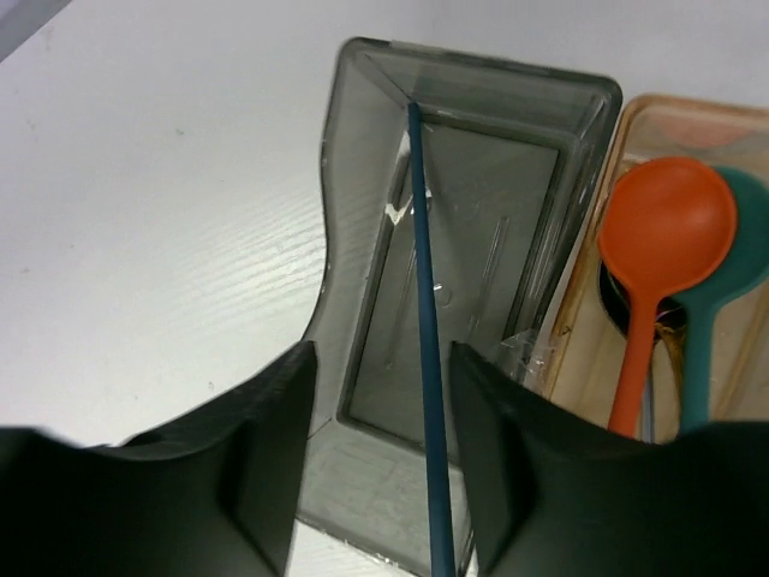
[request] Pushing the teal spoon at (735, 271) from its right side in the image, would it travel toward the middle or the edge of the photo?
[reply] the middle
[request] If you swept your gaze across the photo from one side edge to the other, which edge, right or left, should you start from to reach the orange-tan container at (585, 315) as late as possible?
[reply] left
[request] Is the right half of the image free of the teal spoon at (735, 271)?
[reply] no
